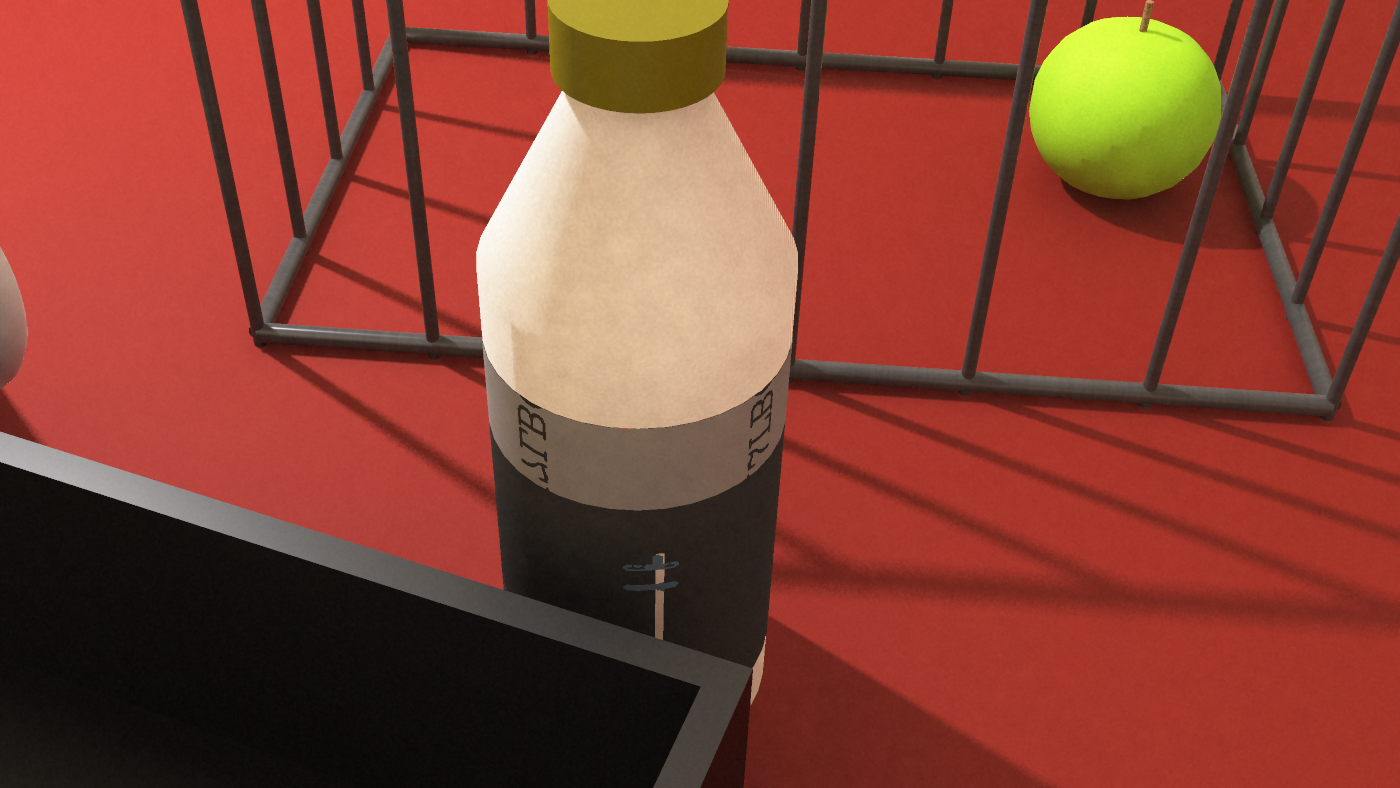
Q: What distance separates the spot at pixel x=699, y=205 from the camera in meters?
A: About 0.259 m
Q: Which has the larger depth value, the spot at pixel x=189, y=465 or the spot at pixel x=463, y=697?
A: The spot at pixel x=189, y=465
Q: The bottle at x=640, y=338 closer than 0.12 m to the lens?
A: No
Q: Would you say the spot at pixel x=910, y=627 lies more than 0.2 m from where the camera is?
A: Yes
